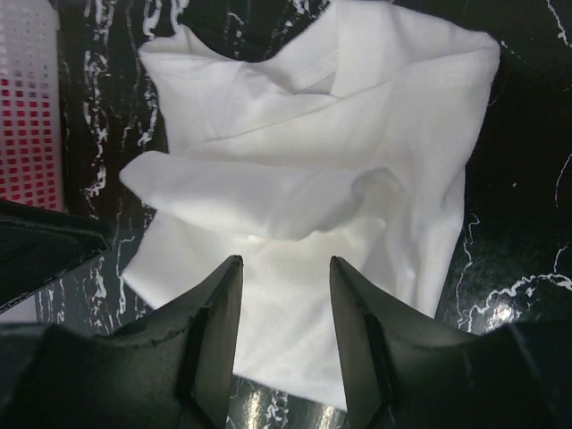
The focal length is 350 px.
> What lateral offset do the fingertips have to make up to be aligned with the basket at 27,89? Reply in plain English.
28.9 cm to the left or so.
> How far is the basket at 27,89 beyond where the jaws currently end, along the gripper axis? Reply in plain English.
Roughly 27.7 cm.
